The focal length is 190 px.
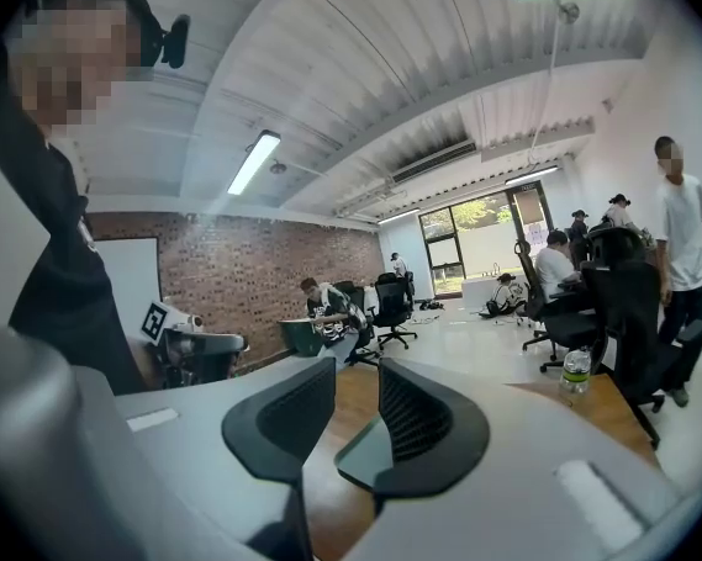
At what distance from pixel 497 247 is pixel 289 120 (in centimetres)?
515.1

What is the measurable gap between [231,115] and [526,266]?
129.80 inches

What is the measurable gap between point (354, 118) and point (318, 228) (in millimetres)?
2583

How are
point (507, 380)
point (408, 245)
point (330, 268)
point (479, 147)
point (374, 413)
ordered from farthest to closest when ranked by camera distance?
1. point (408, 245)
2. point (330, 268)
3. point (479, 147)
4. point (507, 380)
5. point (374, 413)

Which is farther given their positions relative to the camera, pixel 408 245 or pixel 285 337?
pixel 408 245

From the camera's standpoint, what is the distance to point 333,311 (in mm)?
2170

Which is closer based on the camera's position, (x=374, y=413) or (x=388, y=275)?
(x=374, y=413)

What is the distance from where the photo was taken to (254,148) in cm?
138.2

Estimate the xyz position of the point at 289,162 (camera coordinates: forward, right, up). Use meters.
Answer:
(2.092, -0.815, 1.529)

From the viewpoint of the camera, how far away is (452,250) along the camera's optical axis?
4719mm

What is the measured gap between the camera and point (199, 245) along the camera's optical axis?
87.05 inches

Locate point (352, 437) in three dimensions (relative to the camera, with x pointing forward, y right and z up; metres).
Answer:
(0.420, 0.001, -0.420)

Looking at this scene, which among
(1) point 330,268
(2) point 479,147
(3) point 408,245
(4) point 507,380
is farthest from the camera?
(3) point 408,245

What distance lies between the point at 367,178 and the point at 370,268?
272.3 centimetres

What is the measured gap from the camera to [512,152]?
2.10 metres

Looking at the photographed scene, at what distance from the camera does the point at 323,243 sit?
13.485ft

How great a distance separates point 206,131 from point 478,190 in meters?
5.38

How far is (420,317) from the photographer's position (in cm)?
380.7

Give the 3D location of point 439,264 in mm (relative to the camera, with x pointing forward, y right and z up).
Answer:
(4984, 2540, 441)

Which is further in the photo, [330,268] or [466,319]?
[330,268]

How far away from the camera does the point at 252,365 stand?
258.8 centimetres

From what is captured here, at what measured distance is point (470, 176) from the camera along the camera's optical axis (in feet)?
11.56

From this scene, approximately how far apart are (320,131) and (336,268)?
288.9 cm
